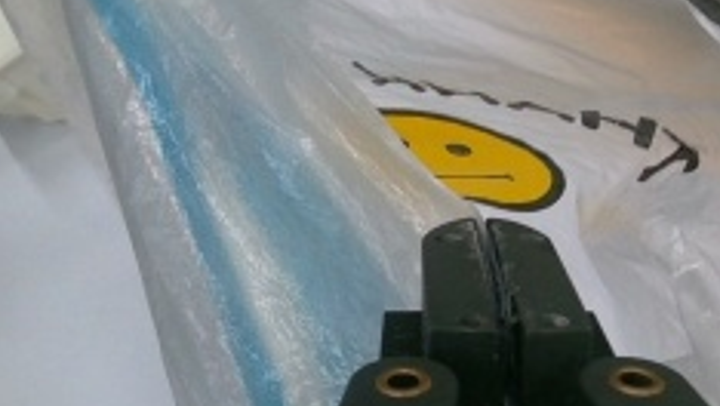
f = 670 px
How much distance separates the camera from the spot at [38, 318] in meters?
=> approx. 0.451 m
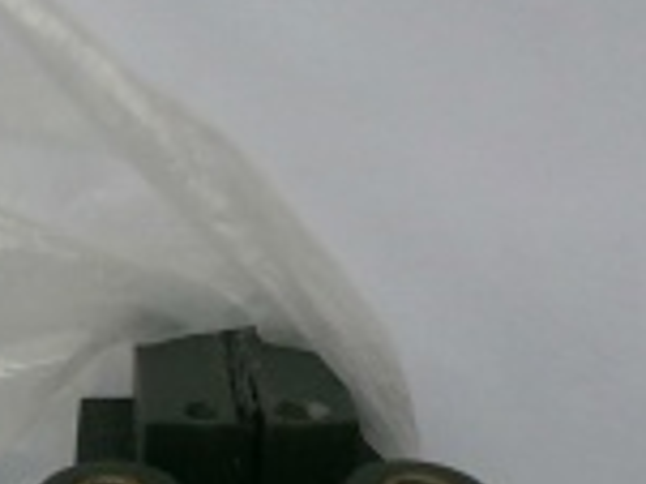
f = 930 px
How much distance separates the camera from the spot at [494, 254] in meters?
=> approx. 0.122 m
